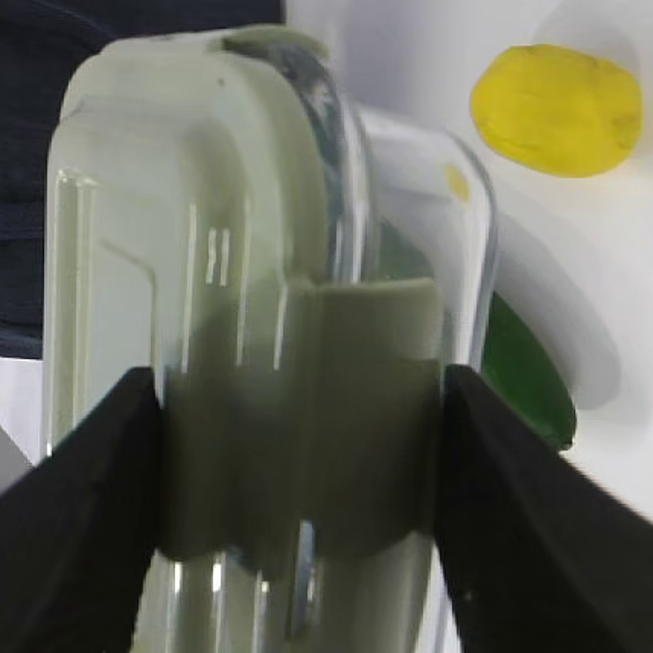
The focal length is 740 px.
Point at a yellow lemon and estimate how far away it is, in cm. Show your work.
Location: (554, 108)
Opposite edges: (476, 87), (638, 134)
Size in pixels = sqrt((638 - 476)^2 + (134 - 87)^2) = 169 px
Actual size: about 6.2 cm
Depth = focal length * actual size / size in pixels = 740 * 6.2 / 169 = 27.1 cm
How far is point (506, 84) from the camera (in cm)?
28.4
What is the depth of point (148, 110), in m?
0.124
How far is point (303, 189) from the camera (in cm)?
9.5
